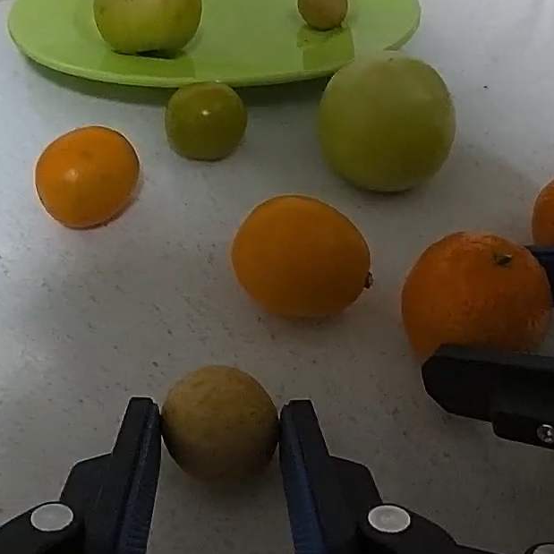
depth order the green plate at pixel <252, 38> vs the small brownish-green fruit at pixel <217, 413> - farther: the green plate
